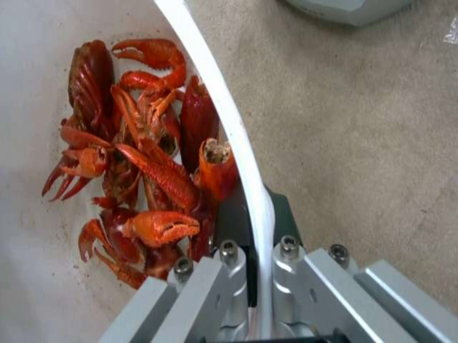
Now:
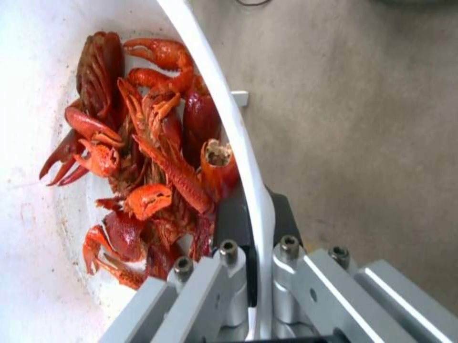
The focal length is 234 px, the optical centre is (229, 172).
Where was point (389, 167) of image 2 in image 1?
[280, 177]
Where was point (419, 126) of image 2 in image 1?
[310, 138]
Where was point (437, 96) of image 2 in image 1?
[327, 111]
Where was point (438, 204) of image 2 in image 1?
[319, 221]
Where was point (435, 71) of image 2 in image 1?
[328, 85]
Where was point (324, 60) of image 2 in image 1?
[230, 47]
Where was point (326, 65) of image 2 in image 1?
[231, 54]
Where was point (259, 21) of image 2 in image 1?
out of view
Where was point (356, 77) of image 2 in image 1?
[258, 74]
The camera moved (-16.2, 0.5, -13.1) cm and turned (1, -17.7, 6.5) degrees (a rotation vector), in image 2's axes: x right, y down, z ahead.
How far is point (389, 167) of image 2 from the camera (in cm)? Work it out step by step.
Same point in image 1: (280, 177)
Lens distortion: small
Without the rotation = (280, 177) rotated by (-1, 17.7, -6.5) degrees = (364, 171)
Disparity in x = 364 - 389 = -25 px
Pixels from centre = 364 - 229 = 135 px
Depth = (focal length * move right - pixels from centre * move ahead) / disparity = (234 * (-16.2) - 135 * (-13.1)) / (-25) = (-3790.8 - (-1768.5)) / (-25) = -2022.3 / (-25) = 80.9 cm
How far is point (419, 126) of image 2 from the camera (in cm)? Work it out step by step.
Same point in image 1: (310, 138)
Lens distortion: small, but non-square pixels can throw off triangulation
Estimated depth ≈ 73.5 cm
